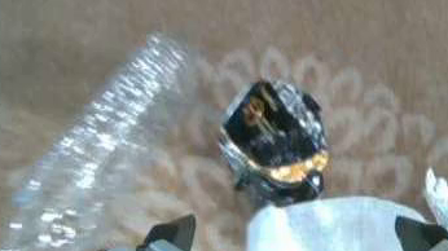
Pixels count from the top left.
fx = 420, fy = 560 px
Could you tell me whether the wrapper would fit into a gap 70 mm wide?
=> No.
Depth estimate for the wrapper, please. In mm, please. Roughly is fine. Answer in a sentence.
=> The wrapper has a depth from the camera of 357 mm.
